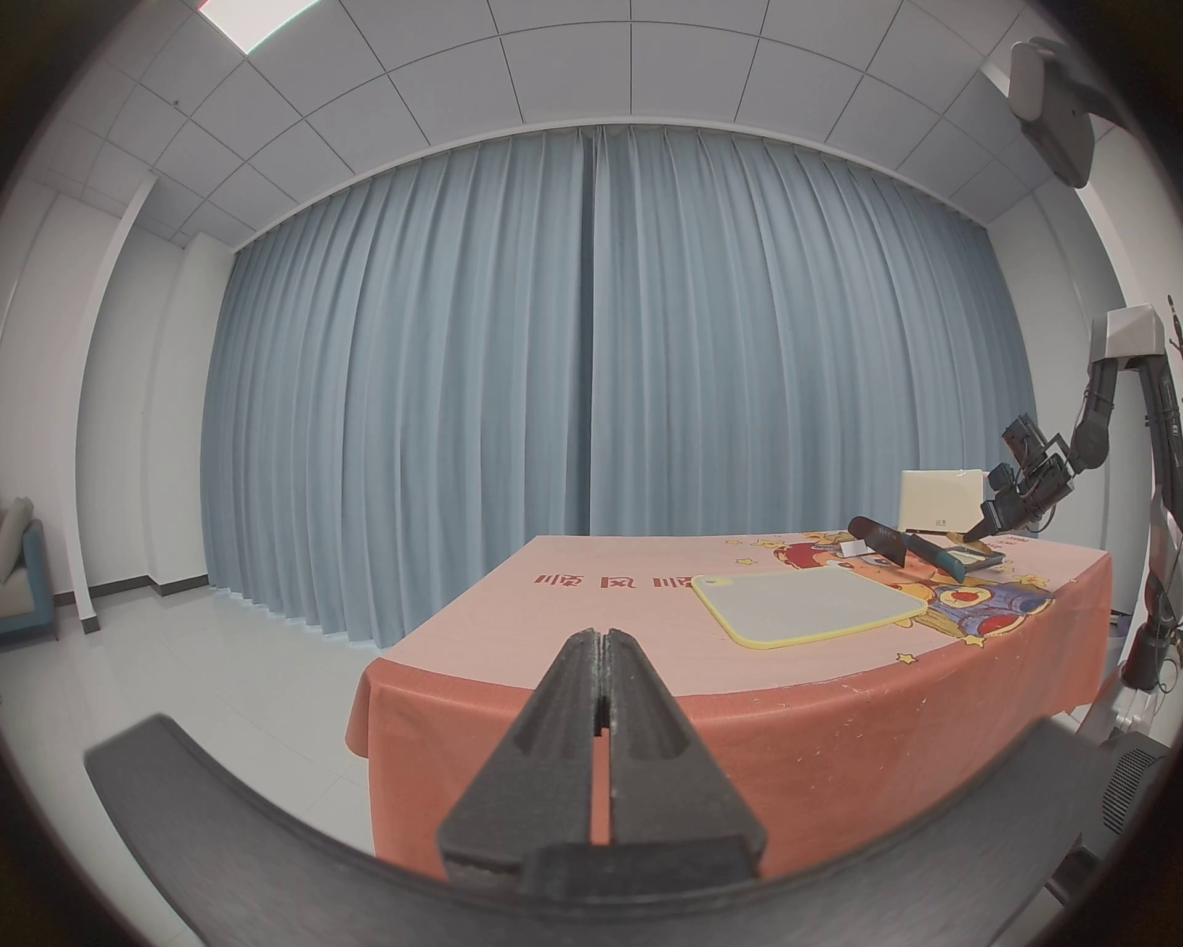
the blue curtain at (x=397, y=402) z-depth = 1344 millimetres
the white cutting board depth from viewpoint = 310 millimetres
